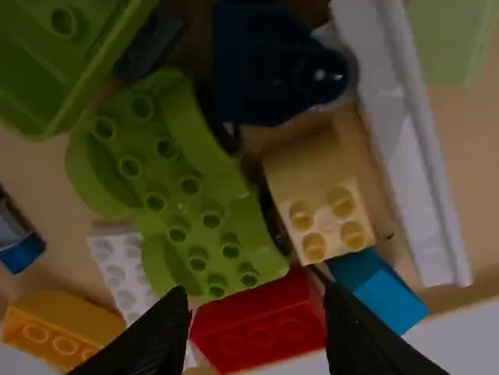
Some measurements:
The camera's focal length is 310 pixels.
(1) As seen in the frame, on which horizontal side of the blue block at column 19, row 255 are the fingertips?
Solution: right
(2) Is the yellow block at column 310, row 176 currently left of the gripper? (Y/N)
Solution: N
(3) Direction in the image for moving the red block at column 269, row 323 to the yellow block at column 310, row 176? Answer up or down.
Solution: up
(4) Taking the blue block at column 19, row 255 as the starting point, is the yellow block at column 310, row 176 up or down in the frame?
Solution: up
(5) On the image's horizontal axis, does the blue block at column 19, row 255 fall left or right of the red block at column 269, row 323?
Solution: left
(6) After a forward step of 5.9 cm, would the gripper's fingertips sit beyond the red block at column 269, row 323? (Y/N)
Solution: Y
